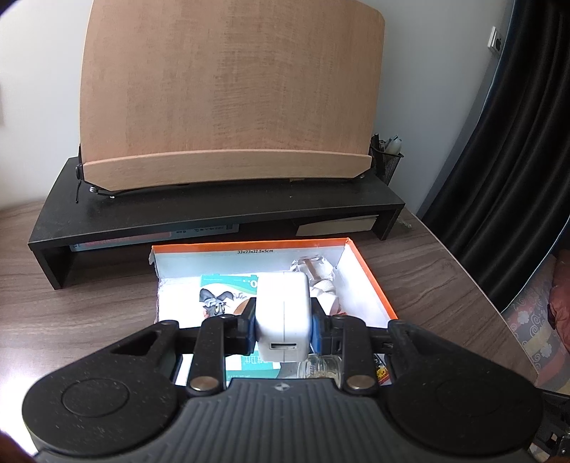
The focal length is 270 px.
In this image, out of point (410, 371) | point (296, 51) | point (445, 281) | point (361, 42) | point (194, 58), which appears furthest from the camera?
point (445, 281)

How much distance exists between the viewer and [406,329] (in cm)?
9.1

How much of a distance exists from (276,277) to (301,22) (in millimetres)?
311

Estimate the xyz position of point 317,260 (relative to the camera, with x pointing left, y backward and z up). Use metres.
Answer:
(-0.041, -0.318, -0.021)

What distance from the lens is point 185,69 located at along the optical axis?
0.228 m

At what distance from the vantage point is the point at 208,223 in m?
0.265

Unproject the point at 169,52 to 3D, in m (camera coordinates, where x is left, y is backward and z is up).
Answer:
(0.122, -0.210, 0.204)

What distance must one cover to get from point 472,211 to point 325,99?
0.619 meters

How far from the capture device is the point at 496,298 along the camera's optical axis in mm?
605

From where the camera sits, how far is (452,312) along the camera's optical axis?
0.333 m

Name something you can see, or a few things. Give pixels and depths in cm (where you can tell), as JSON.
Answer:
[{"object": "large wooden board", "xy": [231, 93], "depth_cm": 26.3}, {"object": "black desk riser", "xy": [213, 214], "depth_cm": 26.6}, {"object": "white USB charger block", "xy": [282, 313], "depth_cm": 12.5}, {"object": "dark curtain", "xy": [516, 161]}, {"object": "orange-rimmed cardboard box", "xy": [370, 275], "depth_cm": 28.4}]

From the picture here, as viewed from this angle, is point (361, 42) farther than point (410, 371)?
Yes

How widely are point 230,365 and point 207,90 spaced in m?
0.277

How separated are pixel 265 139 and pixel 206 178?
88mm

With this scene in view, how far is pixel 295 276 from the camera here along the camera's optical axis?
0.467 feet

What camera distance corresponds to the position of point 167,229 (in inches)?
9.75

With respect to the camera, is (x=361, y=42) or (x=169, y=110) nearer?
(x=169, y=110)

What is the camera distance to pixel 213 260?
11.05 inches
